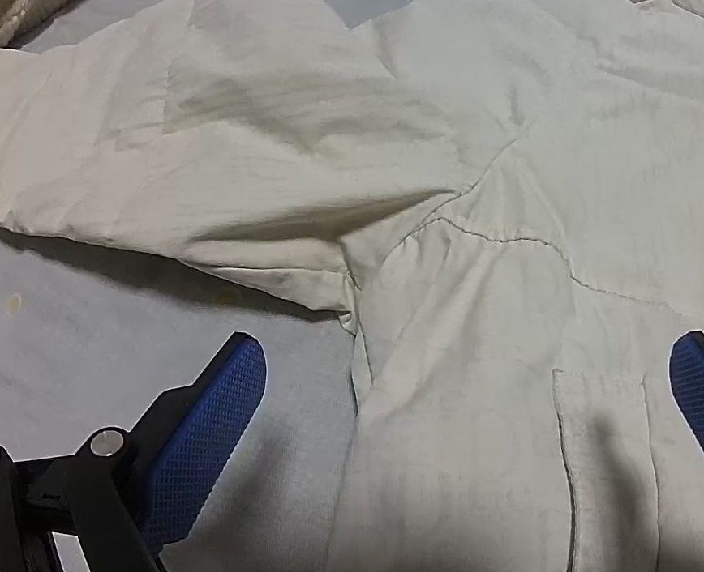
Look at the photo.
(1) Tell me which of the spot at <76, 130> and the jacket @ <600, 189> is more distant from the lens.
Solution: The spot at <76, 130>.
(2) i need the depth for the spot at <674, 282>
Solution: 17.2 centimetres.
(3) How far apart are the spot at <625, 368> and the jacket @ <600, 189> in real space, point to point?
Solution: 8.4 centimetres.
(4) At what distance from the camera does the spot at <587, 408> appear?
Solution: 13.8 centimetres.
